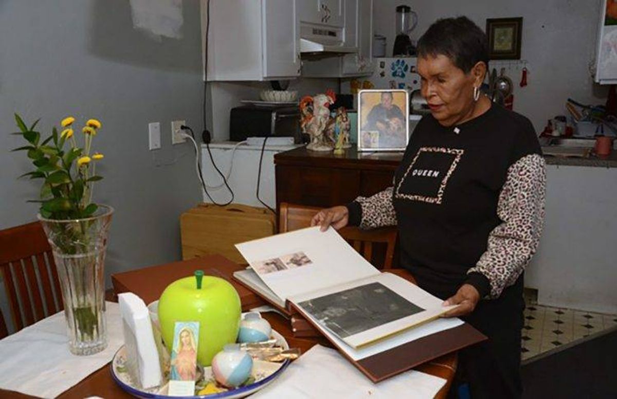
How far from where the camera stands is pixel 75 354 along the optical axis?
1.08 m

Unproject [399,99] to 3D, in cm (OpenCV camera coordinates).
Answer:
(42, -46, 256)

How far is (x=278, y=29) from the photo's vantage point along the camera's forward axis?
8.51 ft

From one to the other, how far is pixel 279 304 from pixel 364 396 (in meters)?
0.32

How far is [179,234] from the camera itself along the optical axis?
100 inches

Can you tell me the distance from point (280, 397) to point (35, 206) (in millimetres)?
1248

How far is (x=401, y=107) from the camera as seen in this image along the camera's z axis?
2559 mm

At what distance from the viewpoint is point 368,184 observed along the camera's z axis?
236cm

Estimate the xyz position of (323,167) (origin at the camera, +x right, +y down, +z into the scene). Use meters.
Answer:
(0.06, -0.14, 2.42)

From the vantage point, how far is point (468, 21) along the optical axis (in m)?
1.38

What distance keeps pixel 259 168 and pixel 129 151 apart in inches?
25.0

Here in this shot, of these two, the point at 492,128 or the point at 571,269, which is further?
the point at 571,269

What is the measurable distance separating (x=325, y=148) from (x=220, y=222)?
60cm

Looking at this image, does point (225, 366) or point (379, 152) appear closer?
point (225, 366)

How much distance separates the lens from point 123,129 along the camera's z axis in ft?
7.00

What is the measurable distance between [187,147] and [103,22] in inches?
27.7

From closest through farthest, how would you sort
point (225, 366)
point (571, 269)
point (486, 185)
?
point (225, 366) < point (486, 185) < point (571, 269)

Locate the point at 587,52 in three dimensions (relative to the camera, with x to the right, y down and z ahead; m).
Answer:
(1.99, -1.05, 3.95)

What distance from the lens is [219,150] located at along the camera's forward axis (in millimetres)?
2639

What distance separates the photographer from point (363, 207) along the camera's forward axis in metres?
1.62

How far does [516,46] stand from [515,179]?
3.18 m

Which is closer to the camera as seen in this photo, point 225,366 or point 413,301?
point 225,366

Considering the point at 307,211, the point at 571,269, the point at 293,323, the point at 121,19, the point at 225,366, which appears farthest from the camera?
the point at 571,269
